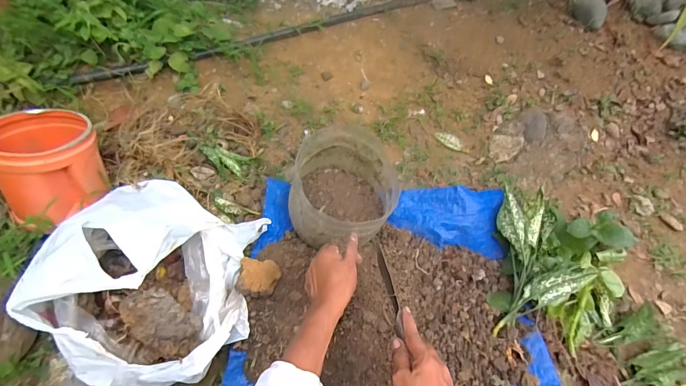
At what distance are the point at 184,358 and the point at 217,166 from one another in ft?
1.166

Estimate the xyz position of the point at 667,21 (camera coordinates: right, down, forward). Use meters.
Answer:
(0.936, -0.493, 1.006)

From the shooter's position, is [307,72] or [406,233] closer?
[406,233]

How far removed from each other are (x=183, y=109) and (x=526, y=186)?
0.807 meters

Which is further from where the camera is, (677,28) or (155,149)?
(677,28)

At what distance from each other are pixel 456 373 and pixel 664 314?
18.37 inches

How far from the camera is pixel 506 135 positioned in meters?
0.834

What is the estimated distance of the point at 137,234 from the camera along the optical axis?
491mm

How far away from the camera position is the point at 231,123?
2.523 ft

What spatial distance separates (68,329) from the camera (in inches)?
18.14

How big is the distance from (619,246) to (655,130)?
0.444 meters

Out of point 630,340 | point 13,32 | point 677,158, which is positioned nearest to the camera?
point 630,340

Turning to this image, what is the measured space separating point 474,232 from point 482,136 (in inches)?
11.26

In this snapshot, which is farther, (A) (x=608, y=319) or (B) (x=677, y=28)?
(B) (x=677, y=28)

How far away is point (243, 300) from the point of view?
60.9 cm

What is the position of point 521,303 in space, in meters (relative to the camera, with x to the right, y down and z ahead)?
(0.322, 0.199, 0.631)

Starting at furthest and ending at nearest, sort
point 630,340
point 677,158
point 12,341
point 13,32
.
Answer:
point 677,158 > point 13,32 > point 630,340 > point 12,341

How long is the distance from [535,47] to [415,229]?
65.7cm

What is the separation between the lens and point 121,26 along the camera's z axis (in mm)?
775

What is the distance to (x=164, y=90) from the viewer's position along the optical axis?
84.7 cm

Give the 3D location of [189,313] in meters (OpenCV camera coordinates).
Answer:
(-0.245, 0.193, 0.558)

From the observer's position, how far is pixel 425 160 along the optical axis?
826mm

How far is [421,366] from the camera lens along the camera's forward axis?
418 mm
